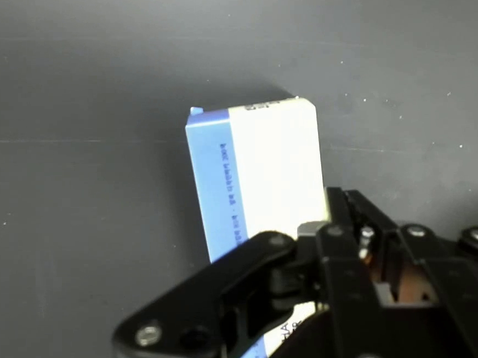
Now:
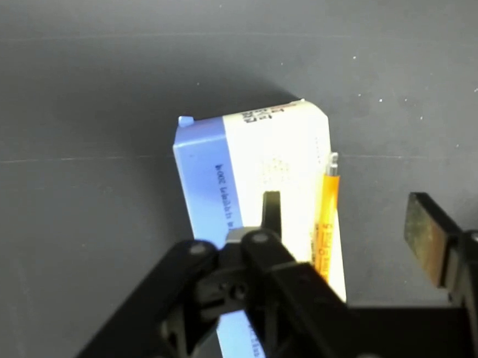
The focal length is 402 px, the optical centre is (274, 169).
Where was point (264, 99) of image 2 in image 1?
[263, 96]
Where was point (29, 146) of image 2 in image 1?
[62, 129]
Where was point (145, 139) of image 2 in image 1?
[160, 127]
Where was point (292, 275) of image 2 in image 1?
on the gripper
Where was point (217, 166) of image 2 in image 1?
[222, 145]
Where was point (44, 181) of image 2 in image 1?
[72, 160]
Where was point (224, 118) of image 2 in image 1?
[229, 109]
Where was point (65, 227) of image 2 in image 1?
[87, 202]
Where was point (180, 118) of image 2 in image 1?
[192, 109]
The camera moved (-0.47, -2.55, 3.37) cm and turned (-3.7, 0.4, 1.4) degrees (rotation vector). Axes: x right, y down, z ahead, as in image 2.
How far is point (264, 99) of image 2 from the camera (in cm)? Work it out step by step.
Same point in image 1: (263, 96)
Lens distortion: small
With the camera's turn undone = (263, 96) rotated by (3.7, -0.4, -1.4) degrees = (258, 69)
Parallax in y = 69 − 99 = -30 px
Pixels from centre = 69 − 169 = -100 px
Depth = (focal length × move down − pixels from centre × move ahead) / parallax = (402 × (-2.55) − (-100) × 3.37) / (-30) = (-1025.1 − (-337)) / (-30) = -688.1 / (-30) = 22.9 cm
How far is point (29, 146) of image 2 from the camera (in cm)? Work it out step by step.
Same point in image 1: (62, 129)
Lens distortion: small
With the camera's turn undone = (62, 129) rotated by (3.7, -0.4, -1.4) degrees = (55, 108)
Parallax in y = 108 − 146 = -38 px
Pixels from centre = 108 − 169 = -61 px
Depth = (focal length × move down − pixels from centre × move ahead) / parallax = (402 × (-2.55) − (-61) × 3.37) / (-38) = (-1025.1 − (-205.57)) / (-38) = -819.53 / (-38) = 21.6 cm
